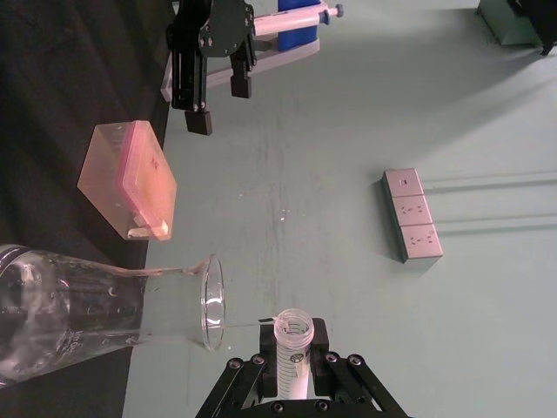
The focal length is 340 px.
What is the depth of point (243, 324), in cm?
75.7
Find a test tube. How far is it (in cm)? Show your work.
Position in the image: (292, 322)
Edges: (277, 353), (309, 353)
Apparent size = 309 − 277 = 32 px
Physical size ≈ 1.4 cm
Distance = focal length × physical size ÷ apparent size = 340 × 1.4 ÷ 32 = 14.9 cm
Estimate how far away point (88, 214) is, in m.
0.33
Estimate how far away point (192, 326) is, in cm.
13.9
